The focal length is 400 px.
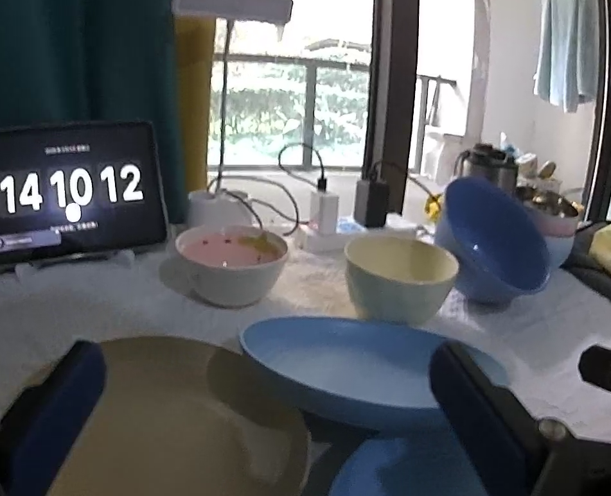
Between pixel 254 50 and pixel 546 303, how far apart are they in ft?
6.337

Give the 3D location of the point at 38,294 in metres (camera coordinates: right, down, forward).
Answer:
(-0.284, 0.053, 0.350)

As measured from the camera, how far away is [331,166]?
2312 mm

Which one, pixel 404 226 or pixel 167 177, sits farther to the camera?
pixel 404 226

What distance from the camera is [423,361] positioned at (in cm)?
32.2

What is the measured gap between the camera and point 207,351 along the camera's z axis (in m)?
0.288

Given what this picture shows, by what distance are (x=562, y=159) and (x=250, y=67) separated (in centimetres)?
209.9

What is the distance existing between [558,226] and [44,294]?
647 mm

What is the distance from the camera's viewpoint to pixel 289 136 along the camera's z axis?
7.107 ft

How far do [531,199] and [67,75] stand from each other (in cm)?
70.6

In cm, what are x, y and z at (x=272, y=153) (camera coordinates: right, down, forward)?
(-18.0, -53.6, 217.8)

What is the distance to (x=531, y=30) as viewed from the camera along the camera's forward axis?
2.068 meters

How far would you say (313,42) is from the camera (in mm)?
1958

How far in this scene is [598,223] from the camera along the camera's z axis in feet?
1.827

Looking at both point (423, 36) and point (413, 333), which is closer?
point (413, 333)

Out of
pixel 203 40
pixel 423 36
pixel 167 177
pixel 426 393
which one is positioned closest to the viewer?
pixel 426 393

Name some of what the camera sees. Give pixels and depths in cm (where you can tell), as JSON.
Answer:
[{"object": "beige plate", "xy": [164, 450], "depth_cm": 21.4}, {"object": "pink-white bowl", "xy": [232, 264]}, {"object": "yellow bowl", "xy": [398, 277]}, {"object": "tilted light-blue plate", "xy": [363, 373], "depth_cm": 31.7}, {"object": "tablet clock", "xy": [71, 200], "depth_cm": 42.1}, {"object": "tilted big blue bowl", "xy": [491, 245], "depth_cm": 47.7}]

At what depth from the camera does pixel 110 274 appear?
415 mm
